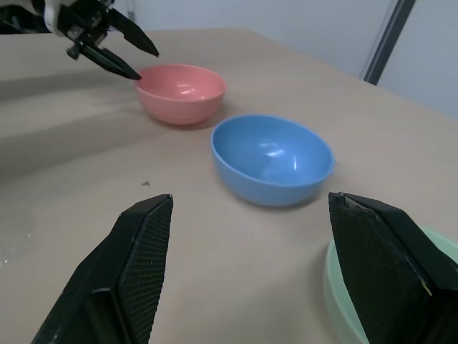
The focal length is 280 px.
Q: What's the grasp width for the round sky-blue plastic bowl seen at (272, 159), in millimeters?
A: approximately 120 millimeters
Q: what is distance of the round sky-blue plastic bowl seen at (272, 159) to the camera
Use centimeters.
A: approximately 34.0 centimeters
